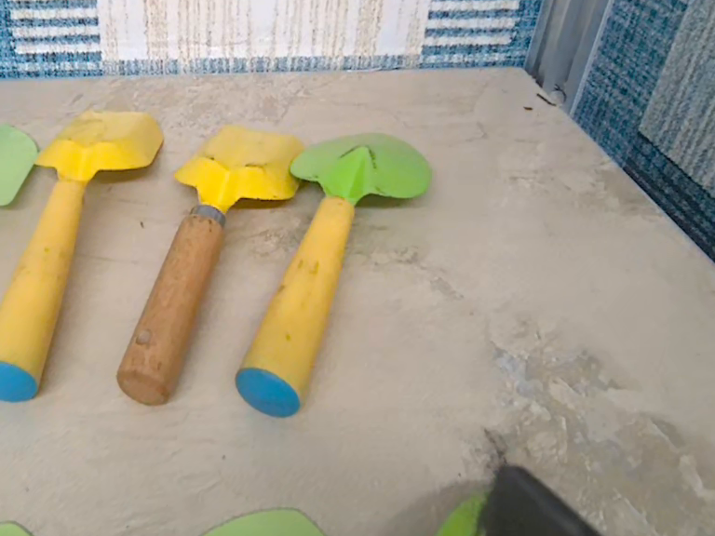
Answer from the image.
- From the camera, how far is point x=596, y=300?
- 0.328 m.
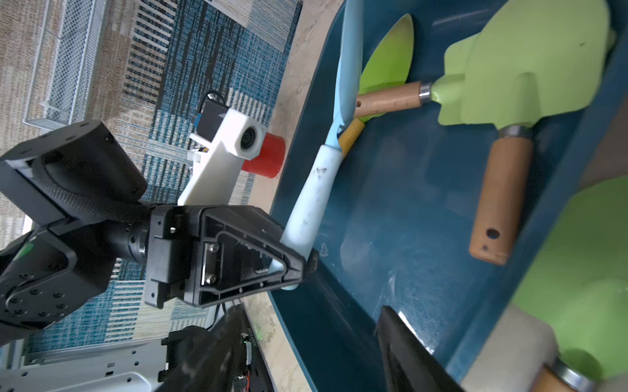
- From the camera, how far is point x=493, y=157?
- 0.158 m.
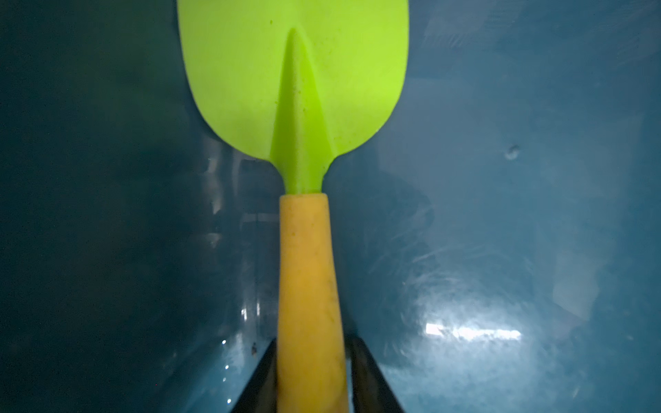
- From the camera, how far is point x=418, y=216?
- 0.084 m.
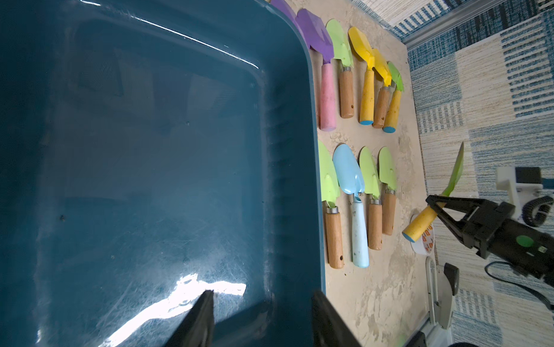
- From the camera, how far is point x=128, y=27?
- 0.171 m.
